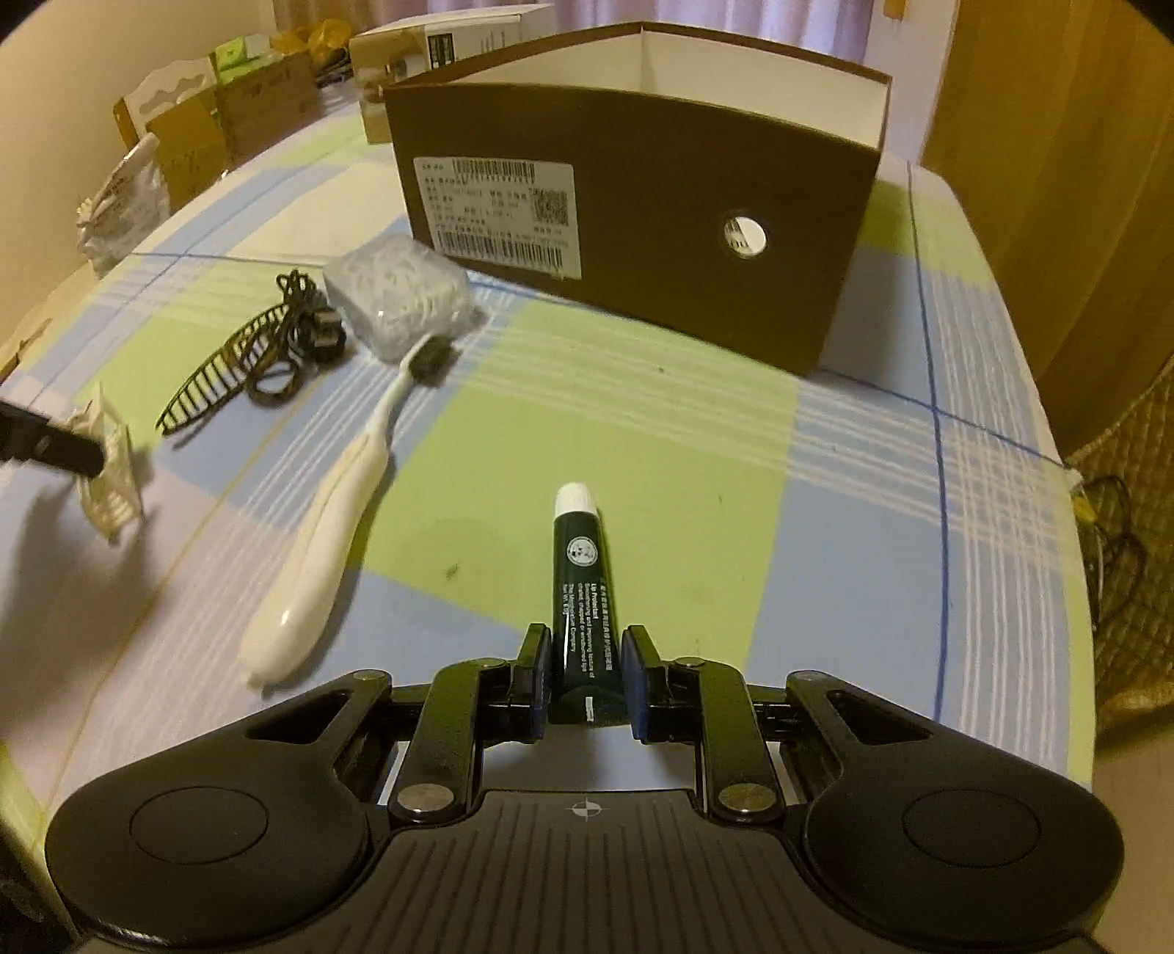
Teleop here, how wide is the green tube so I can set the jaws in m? 0.016 meters
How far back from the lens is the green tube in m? 0.152 meters
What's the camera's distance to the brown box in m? 0.209 meters
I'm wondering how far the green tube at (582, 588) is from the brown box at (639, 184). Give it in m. 0.174 meters
